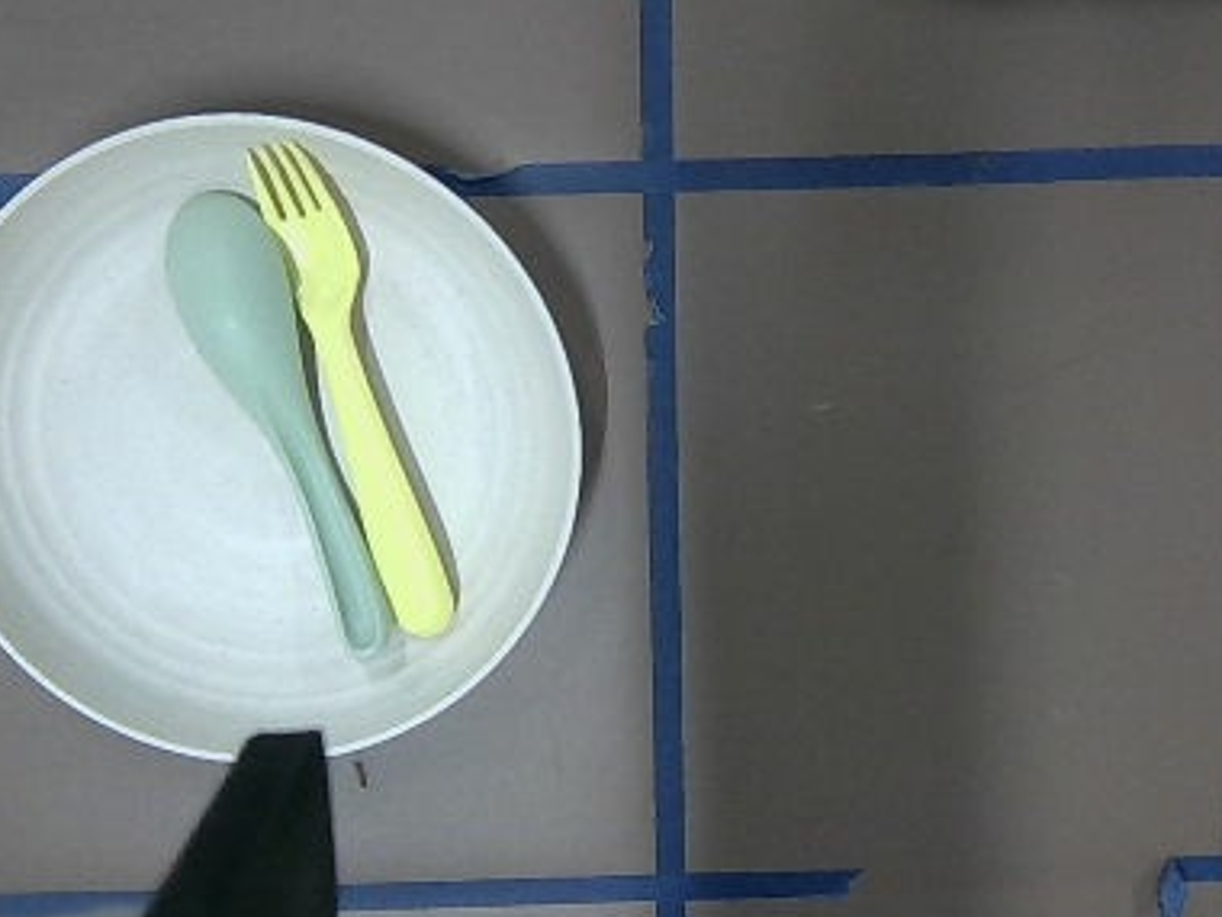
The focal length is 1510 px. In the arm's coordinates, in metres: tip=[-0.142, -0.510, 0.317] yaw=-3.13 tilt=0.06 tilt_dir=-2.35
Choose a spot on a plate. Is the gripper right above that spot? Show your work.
Plate: pixel (117, 526)
Going straight down, the gripper lands at: (690, 357)
Gap right in the image ≈ -0.181 m
Gap up in the image ≈ -0.049 m
Image right, in the arm's axes = (cos(yaw), sin(yaw)) = (cos(-3.13), sin(-3.13)) = (-1.000, -0.012)
Image up, in the arm's axes = (-sin(yaw), cos(yaw)) = (0.012, -1.000)
Move = gap right × image right + gap up × image up = -0.181 × (-1.000, -0.012) + (-0.049) × (0.012, -1.000) = (0.180, 0.051) m
Goal = tip + move = (-0.142, -0.510) + (0.180, 0.051) = (0.038, -0.459) m
Length of the move = √(0.180² + 0.051²) = 0.187 m
Lined up (within 0.02 m)? 0.187 ≥ 0.02, so no
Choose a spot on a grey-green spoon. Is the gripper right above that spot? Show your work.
Grey-green spoon: pixel (226, 262)
Going straight down, the gripper lands at: (690, 357)
Gap right in the image ≈ -0.136 m
Gap up in the image ≈ 0.034 m
Image right, in the arm's axes = (cos(yaw), sin(yaw)) = (cos(-3.13), sin(-3.13)) = (-1.000, -0.012)
Image up, in the arm's axes = (-sin(yaw), cos(yaw)) = (0.012, -1.000)
Move = gap right × image right + gap up × image up = -0.136 × (-1.000, -0.012) + 0.034 × (0.012, -1.000) = (0.136, -0.032) m
Goal = tip + move = (-0.142, -0.510) + (0.136, -0.032) = (-0.006, -0.542) m
Length of the move = √(0.136² + (-0.032)²) = 0.140 m
Lined up (within 0.02 m)? 0.140 ≥ 0.02, so no
